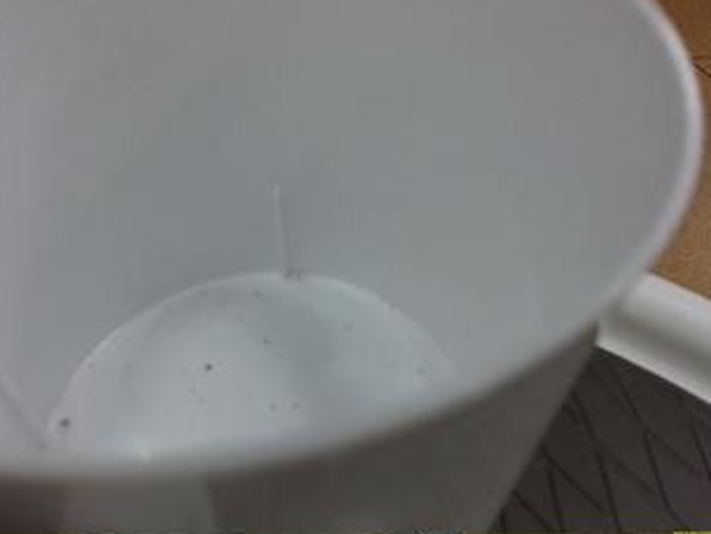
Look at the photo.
Where along the depth axis is the spot at pixel <705, 311>, counting from the camera? Measure in m. Leave out the unit.

0.134

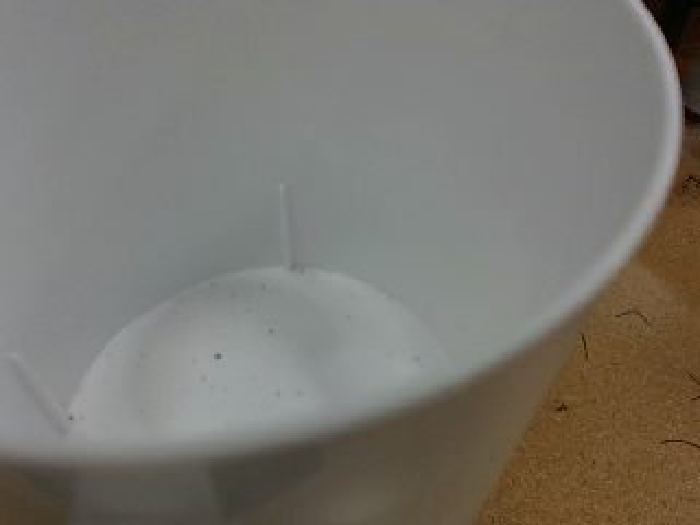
Where along the depth axis is the spot at pixel <644, 497>, counting from the camera? Measure in m. Leave out the unit.

0.398

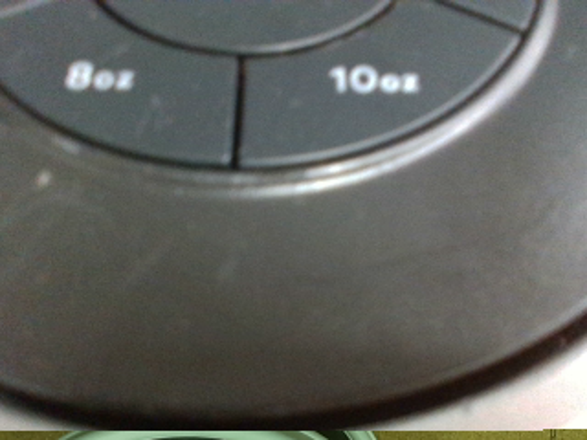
Where along the depth axis is the spot at pixel <408, 363>, counting from the camera? Measure in m. Leave out the unit.

0.047

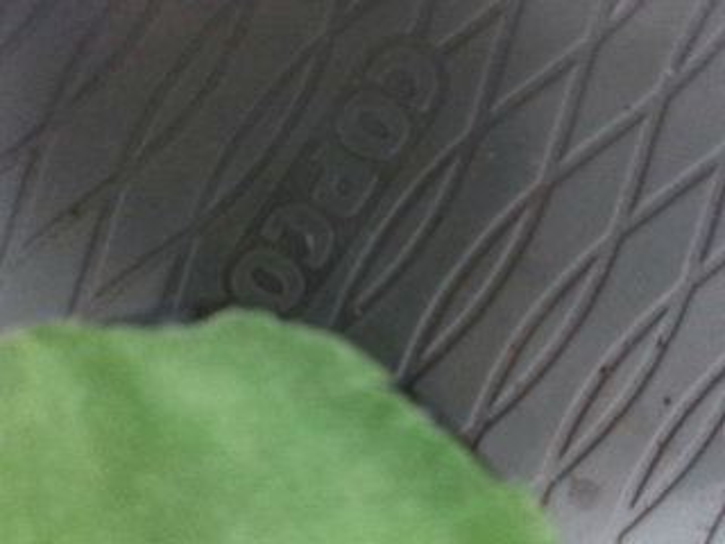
Where along the depth axis is the spot at pixel <121, 293>, counting from the camera? Measure in m. Leave out the unit.

0.079

